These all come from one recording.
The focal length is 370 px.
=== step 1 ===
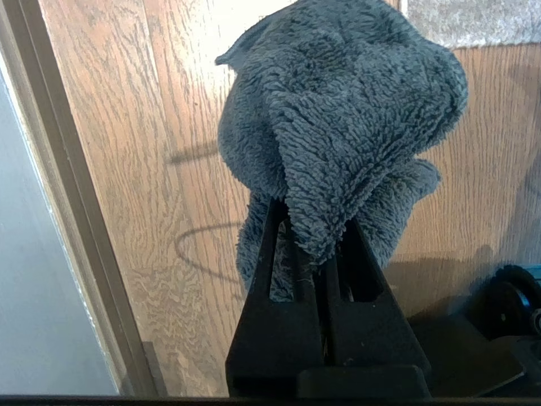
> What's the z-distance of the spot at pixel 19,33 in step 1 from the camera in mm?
Roughly 386 millimetres.
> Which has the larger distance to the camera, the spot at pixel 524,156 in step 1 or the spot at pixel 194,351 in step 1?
Probably the spot at pixel 194,351 in step 1.
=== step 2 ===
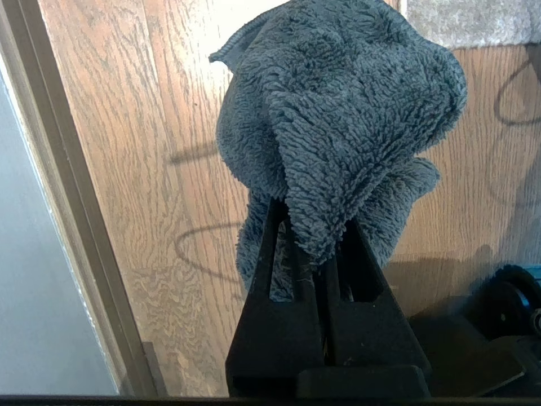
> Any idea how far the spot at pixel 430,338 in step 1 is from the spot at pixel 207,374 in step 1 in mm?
They're about 378 millimetres apart.
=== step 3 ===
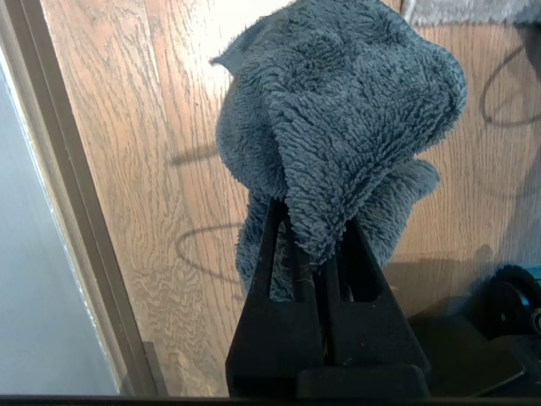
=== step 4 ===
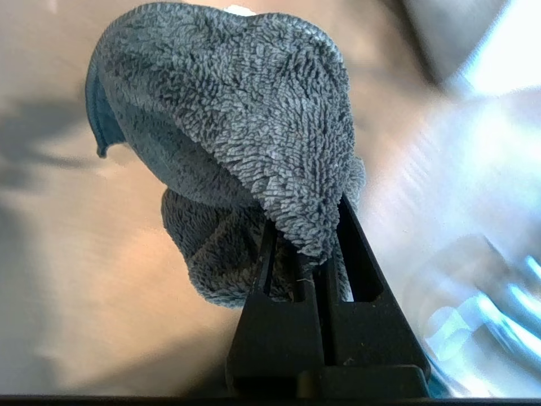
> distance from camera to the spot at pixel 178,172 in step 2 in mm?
I'd estimate 493 millimetres.
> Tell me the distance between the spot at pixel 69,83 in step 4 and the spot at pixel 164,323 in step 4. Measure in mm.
Close to 298 millimetres.
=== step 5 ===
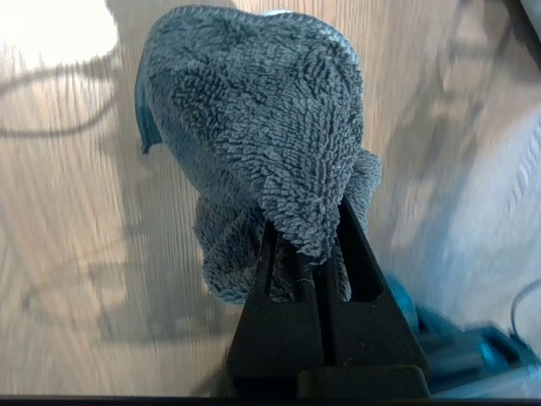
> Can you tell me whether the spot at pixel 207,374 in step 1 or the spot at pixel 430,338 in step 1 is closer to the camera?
The spot at pixel 430,338 in step 1, by the look of it.
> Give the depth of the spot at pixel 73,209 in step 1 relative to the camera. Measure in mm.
I'd estimate 453 millimetres.
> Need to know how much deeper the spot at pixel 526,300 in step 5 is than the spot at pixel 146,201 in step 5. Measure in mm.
Around 377 millimetres deeper.
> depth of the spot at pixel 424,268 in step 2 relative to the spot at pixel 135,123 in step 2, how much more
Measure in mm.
Something like 74 millimetres.
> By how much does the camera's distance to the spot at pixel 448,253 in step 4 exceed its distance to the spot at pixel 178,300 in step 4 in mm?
Just about 420 millimetres.
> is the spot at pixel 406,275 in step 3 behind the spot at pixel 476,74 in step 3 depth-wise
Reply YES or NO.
YES
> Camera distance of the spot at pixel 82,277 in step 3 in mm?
Around 475 millimetres.
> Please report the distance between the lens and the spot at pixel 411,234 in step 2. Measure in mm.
The spot at pixel 411,234 in step 2 sits about 521 millimetres away.
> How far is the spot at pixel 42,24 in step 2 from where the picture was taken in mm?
The camera is 420 millimetres from the spot at pixel 42,24 in step 2.
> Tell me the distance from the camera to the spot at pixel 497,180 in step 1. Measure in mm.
About 483 millimetres from the camera.
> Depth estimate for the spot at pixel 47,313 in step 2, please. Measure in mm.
The depth is 425 millimetres.
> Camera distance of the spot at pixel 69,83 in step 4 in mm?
About 274 millimetres.
